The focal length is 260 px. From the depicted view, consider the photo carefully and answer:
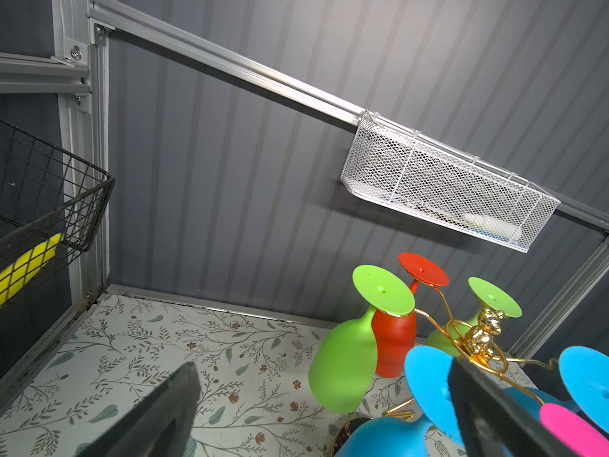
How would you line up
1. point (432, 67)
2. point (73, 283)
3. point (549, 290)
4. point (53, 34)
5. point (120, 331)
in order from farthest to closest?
point (549, 290) > point (73, 283) > point (120, 331) > point (432, 67) > point (53, 34)

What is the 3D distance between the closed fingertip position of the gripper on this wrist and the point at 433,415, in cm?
13.2

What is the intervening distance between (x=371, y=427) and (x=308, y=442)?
0.787 feet

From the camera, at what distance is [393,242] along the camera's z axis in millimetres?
598

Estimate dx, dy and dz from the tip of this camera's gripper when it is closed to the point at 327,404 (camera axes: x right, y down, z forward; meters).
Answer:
(0.024, 0.156, 0.226)

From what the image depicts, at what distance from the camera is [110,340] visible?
0.47m

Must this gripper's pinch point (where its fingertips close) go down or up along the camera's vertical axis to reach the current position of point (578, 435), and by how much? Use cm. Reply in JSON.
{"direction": "down", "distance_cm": 10.1}

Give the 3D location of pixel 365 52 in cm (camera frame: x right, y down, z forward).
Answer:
(10.6, -28.2, 43.0)

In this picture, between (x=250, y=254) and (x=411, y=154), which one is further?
(x=250, y=254)

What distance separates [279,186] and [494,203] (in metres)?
0.40

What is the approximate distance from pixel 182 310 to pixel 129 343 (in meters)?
0.11

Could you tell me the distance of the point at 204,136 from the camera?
0.48 m

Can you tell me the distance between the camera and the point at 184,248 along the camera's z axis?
0.58 metres

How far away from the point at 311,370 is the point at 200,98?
441 mm

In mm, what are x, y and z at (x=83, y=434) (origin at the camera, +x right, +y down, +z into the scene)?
(-290, 254, 361)

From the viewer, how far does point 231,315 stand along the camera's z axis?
0.59 metres

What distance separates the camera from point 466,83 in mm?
453

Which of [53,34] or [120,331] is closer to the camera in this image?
[53,34]

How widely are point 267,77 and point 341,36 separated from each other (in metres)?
0.14

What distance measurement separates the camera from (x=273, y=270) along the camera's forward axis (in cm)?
61.5

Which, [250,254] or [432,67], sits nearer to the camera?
[432,67]

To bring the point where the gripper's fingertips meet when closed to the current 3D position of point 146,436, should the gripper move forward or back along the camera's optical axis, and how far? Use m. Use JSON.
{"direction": "back", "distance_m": 0.023}

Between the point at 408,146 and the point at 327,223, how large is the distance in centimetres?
24.4

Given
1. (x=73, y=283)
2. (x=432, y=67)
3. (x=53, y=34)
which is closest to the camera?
(x=53, y=34)

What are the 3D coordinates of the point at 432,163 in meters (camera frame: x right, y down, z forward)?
(0.203, -0.096, 0.386)

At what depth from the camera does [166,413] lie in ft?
0.26

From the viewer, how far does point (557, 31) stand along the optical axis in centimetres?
41.9
